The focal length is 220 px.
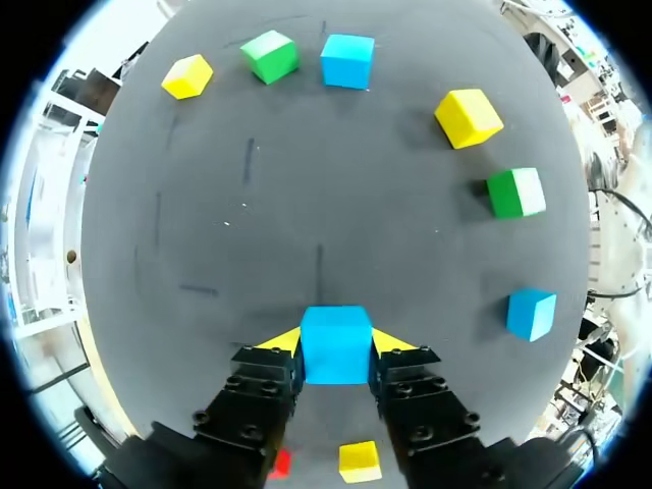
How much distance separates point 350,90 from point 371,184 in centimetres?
7.4

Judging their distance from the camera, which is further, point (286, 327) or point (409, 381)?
point (286, 327)

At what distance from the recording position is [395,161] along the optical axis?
120 millimetres

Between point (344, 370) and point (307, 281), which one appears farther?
point (307, 281)

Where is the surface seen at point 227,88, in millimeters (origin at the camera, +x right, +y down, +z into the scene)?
(-88, -131, 121)

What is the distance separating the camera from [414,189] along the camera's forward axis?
12.0cm

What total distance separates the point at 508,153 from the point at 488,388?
0.201 meters

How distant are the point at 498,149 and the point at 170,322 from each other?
29.2 centimetres

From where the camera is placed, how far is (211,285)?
0.408 feet

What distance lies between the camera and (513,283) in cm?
12.0

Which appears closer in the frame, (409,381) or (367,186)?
(409,381)

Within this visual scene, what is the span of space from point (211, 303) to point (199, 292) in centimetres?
1.2

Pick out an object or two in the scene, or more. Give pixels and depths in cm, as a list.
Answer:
- blue cube (336, 357): 8.7 cm

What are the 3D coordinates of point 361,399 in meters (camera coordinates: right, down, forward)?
(0.018, 0.107, 0.124)

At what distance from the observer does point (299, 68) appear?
0.120 m

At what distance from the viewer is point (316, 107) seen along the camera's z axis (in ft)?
0.395

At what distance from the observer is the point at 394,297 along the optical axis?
0.122 metres

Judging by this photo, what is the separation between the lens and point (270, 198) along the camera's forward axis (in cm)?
12.2
